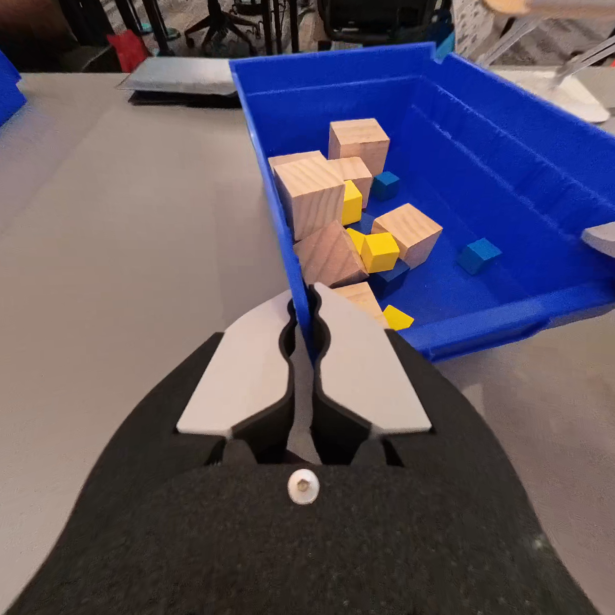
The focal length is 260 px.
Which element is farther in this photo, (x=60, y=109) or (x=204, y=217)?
(x=60, y=109)

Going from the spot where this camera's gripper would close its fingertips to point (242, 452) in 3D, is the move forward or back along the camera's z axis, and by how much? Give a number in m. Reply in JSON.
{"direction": "back", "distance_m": 0.086}

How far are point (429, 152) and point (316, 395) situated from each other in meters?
0.320

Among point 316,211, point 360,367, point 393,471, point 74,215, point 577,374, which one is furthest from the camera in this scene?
point 74,215

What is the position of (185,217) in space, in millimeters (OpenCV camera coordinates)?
(-138, -101, 290)

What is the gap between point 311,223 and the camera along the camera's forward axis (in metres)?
0.189

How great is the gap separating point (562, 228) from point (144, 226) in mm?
377

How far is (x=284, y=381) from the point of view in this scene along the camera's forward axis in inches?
2.95

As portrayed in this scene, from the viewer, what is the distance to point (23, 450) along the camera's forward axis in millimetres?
181

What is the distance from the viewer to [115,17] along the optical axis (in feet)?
8.475

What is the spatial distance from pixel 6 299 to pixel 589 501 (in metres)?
0.484

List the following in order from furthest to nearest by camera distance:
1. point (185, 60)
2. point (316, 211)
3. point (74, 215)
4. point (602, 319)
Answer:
point (185, 60) > point (74, 215) > point (602, 319) > point (316, 211)

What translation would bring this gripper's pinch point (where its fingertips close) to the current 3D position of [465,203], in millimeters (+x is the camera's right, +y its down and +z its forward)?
(157, -93, 111)

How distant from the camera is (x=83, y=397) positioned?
0.197 metres

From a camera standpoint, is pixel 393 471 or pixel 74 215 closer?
pixel 393 471

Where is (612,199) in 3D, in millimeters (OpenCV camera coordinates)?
(187, -66, 159)

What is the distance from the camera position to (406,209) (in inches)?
8.45

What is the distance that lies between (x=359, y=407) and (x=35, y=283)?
0.334 m

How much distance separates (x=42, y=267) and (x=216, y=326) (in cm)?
19.7

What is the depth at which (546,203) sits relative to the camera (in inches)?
7.52

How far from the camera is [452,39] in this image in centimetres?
161.7

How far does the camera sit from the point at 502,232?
0.738ft

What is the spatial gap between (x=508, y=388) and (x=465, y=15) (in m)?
2.435

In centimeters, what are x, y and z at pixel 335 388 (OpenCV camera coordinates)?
(0.8, 2.3, 7.3)

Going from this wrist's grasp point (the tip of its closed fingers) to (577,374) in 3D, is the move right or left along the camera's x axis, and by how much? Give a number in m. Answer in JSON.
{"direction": "right", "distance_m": 0.213}

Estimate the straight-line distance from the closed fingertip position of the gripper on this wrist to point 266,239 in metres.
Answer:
0.151

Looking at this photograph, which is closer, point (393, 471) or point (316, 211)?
point (393, 471)
